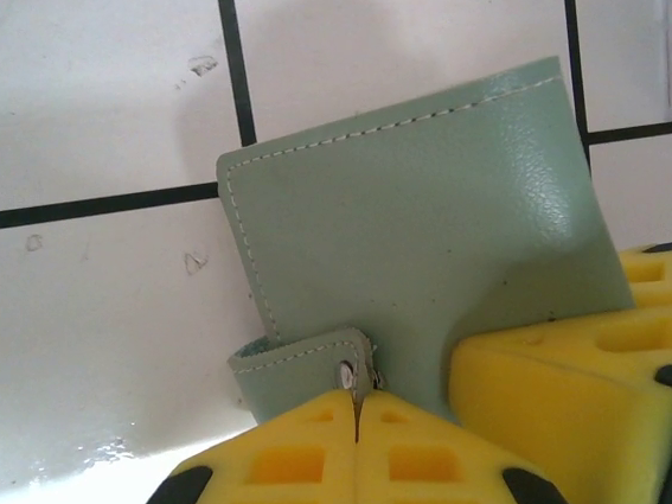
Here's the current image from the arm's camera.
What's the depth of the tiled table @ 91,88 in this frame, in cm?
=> The tiled table @ 91,88 sits about 10.7 cm away.
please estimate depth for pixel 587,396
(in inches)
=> 2.4 in, roughly.
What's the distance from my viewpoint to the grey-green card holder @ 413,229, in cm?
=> 8.5 cm, roughly.
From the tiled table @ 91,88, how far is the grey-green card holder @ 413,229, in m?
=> Best guess: 0.080 m.
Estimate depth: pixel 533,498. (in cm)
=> Roughly 5.7 cm from the viewpoint.
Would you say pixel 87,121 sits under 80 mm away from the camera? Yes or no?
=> No.
